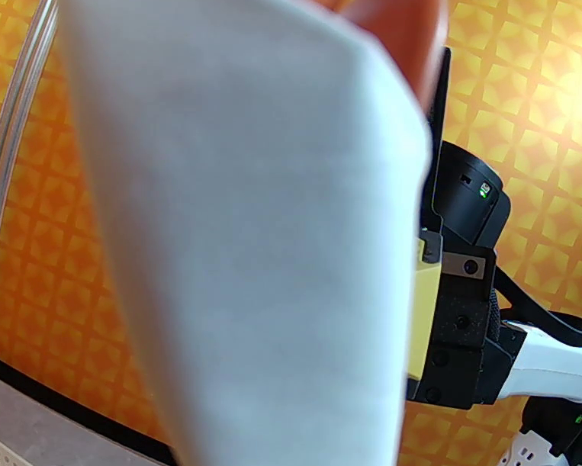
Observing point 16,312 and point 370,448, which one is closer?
point 370,448

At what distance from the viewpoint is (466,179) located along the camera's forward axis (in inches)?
10.51

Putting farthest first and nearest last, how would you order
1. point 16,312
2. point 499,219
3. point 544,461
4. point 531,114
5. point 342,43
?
point 16,312 > point 531,114 > point 544,461 > point 499,219 > point 342,43

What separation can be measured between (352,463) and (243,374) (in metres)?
0.015

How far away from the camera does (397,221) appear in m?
0.044

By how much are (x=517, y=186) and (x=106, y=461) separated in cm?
71.6

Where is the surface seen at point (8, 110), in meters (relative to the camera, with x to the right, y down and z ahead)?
(-0.467, -0.202, 0.727)

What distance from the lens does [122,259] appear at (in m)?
0.044

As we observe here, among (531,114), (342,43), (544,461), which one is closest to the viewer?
(342,43)

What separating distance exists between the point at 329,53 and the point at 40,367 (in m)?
0.913

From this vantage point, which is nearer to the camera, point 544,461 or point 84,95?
point 84,95

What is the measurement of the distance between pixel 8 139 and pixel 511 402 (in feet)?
2.967

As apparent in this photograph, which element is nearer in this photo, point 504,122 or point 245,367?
point 245,367

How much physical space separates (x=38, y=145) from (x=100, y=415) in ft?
1.524

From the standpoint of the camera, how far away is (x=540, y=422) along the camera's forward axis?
0.431 metres

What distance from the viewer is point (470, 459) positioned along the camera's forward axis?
2.349 feet

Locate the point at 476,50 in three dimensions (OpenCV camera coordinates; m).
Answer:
(0.264, -0.260, 0.663)

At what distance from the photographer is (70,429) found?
700 mm

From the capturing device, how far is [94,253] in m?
0.762

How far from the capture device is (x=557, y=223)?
667mm

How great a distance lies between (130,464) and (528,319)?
0.607 m

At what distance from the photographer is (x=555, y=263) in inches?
26.46

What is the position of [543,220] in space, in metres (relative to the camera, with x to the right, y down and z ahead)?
(0.362, -0.019, 0.670)
